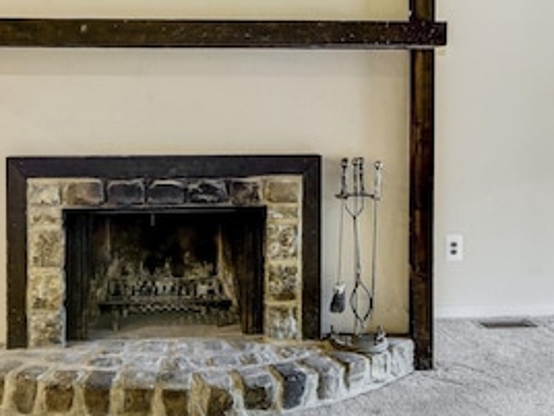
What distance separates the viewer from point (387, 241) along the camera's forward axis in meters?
3.18

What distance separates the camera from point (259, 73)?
118 inches

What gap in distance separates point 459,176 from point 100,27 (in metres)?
1.86

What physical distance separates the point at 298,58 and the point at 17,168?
121cm

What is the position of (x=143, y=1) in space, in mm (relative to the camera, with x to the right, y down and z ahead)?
(-532, -823, 2881)

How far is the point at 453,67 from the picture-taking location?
11.8 feet

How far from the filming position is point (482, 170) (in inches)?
144

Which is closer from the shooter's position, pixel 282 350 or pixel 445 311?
pixel 282 350

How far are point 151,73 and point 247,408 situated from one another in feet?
4.35

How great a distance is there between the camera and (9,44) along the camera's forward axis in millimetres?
2661

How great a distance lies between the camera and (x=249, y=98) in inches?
118

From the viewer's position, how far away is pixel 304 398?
8.73 ft

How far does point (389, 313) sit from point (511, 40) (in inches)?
57.6

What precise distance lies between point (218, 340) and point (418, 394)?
2.55 feet

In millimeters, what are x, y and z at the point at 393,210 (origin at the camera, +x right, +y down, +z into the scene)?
(475, 5, 3177)

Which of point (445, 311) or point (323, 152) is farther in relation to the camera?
point (445, 311)

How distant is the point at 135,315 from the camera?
10.7 ft

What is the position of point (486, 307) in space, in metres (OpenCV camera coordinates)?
(0.99, 0.47, 3.76)

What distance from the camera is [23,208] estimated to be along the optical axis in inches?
110

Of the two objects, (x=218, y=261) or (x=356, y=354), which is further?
(x=218, y=261)

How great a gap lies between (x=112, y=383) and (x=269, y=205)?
3.08 ft
